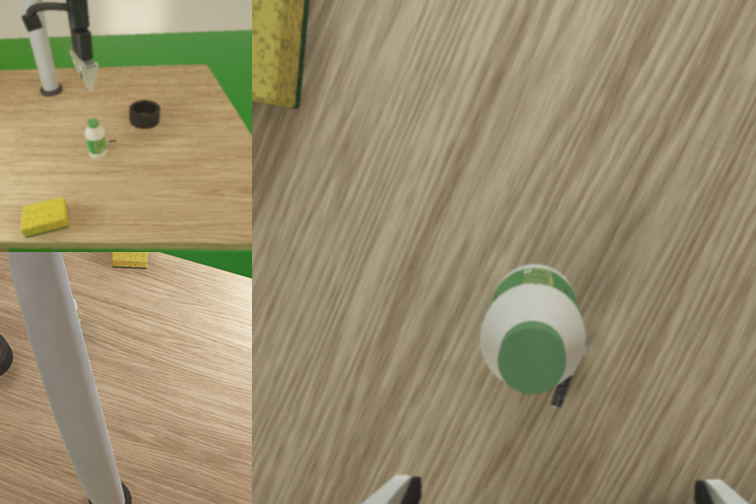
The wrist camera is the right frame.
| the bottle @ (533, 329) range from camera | 9.6 in |
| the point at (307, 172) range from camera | 13.8 in |
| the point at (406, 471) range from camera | 14.7 in |
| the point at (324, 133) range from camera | 13.7 in |
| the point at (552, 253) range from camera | 13.7 in |
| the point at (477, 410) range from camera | 14.3 in |
